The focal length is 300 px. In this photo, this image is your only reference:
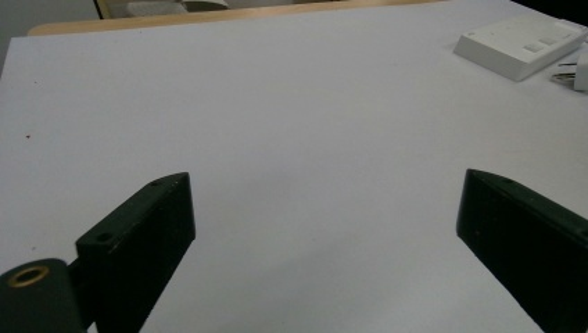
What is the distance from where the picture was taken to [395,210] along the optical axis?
0.656ft

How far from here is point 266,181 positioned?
20.9 centimetres

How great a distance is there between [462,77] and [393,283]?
28.3cm

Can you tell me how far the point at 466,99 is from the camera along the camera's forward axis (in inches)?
12.21

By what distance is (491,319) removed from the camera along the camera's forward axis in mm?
155

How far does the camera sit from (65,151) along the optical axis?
21.3 centimetres

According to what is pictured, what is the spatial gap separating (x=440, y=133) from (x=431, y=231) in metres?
0.11

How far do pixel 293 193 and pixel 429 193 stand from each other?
0.10m

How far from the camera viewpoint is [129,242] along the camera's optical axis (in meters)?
0.07

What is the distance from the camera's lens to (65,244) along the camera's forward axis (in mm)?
165

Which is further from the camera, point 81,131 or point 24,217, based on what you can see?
point 81,131

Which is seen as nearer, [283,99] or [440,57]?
[283,99]

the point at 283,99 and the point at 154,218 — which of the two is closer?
the point at 154,218

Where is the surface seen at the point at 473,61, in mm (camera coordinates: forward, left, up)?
(374, -225, 132)

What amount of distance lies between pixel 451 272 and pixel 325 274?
74mm

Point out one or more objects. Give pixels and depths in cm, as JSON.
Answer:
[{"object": "power strip", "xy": [520, 45], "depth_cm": 36.7}]

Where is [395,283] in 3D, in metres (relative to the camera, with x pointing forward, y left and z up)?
(0.164, -0.056, -0.064)

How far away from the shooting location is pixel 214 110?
10.29 inches
